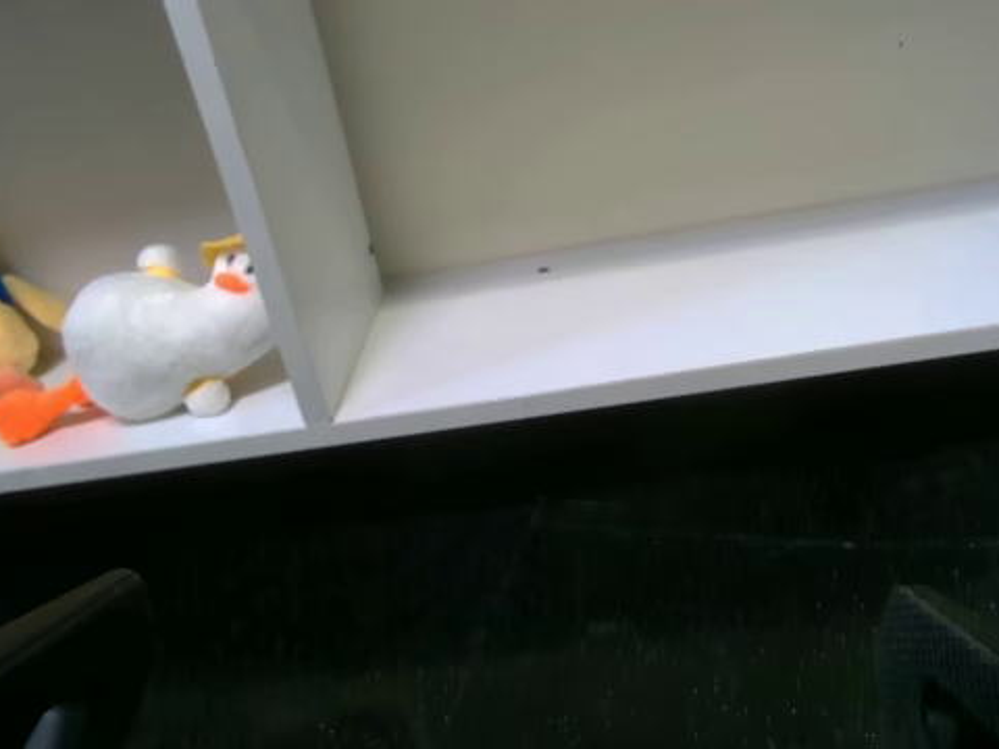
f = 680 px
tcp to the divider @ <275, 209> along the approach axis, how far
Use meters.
Approx. 0.214 meters.

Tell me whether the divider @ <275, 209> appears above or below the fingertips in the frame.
Above.

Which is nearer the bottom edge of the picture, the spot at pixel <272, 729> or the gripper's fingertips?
The spot at pixel <272, 729>.

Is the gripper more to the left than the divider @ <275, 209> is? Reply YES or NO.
NO.

